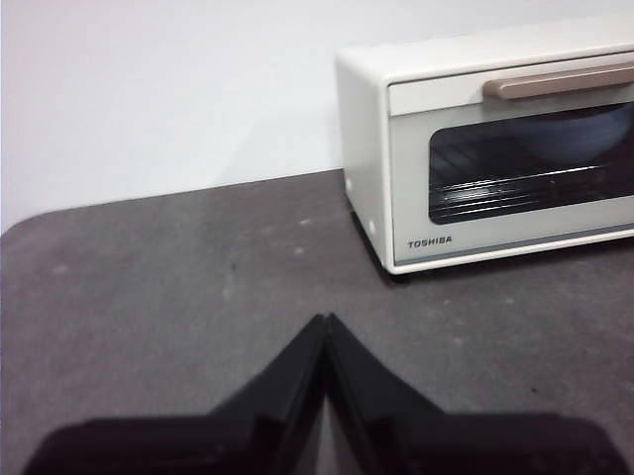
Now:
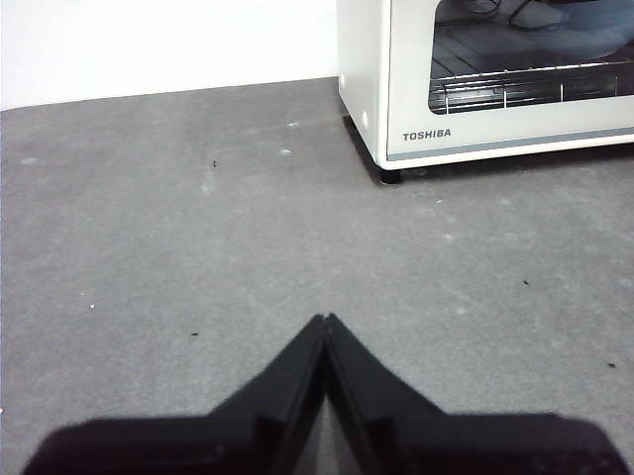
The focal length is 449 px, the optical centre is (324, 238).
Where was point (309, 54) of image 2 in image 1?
[317, 152]
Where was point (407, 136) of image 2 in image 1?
[412, 244]
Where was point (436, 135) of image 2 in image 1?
[438, 242]
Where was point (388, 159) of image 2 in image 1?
[396, 265]
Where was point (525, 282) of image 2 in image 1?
[533, 390]
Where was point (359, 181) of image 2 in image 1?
[369, 282]
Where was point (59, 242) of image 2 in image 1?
[93, 357]
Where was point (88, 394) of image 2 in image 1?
out of view
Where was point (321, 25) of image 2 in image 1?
[327, 126]
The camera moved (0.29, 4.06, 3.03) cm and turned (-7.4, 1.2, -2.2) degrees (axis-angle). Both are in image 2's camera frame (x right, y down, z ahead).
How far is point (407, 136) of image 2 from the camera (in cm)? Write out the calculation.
In image 1: (412, 244)
Lens distortion: small
Without the rotation = (412, 244) rotated by (7.4, -1.2, 2.2) degrees = (404, 189)
Shift in y = 189 - 136 = 53 px
Pixels from centre = 189 - 238 = -49 px
Depth = (focal length * move down - pixels from centre * move ahead) / shift = (449 * 4.06 - (-49) * 3.03) / 53 = (1822.94 - (-148.47)) / 53 = 1971.41 / 53 = 37.2 cm
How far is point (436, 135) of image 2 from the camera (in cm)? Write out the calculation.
In image 1: (438, 242)
Lens distortion: small
Without the rotation = (438, 242) rotated by (7.4, -1.2, 2.2) degrees = (430, 188)
Shift in y = 188 - 135 = 53 px
Pixels from centre = 188 - 238 = -50 px
Depth = (focal length * move down - pixels from centre * move ahead) / shift = (449 * 4.06 - (-50) * 3.03) / 53 = (1822.94 - (-151.5)) / 53 = 1974.44 / 53 = 37.3 cm
